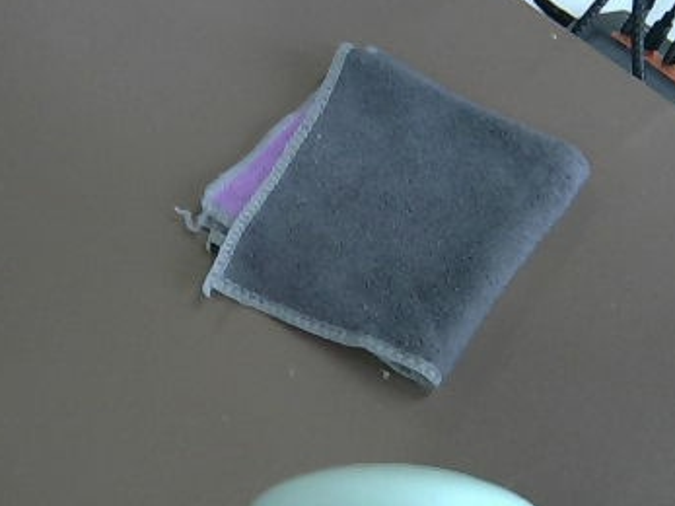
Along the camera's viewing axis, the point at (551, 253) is 37.2 centimeters out.
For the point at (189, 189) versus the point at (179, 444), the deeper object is the point at (189, 189).
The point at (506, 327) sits 35.8 centimeters from the camera.
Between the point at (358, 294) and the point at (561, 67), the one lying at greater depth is the point at (561, 67).
